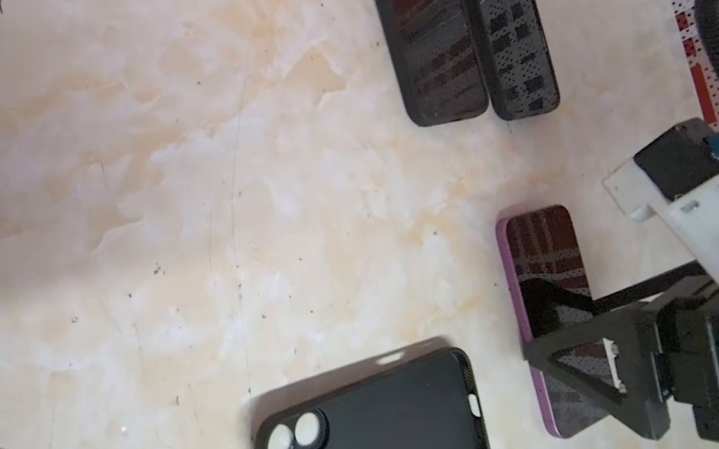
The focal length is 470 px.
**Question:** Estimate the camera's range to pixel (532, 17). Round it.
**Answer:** 42 centimeters

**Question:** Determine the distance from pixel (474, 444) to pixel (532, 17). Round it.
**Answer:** 31 centimeters

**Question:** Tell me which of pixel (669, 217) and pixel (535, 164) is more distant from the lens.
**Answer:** pixel (535, 164)

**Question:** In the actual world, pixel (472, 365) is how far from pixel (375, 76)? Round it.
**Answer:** 18 centimeters

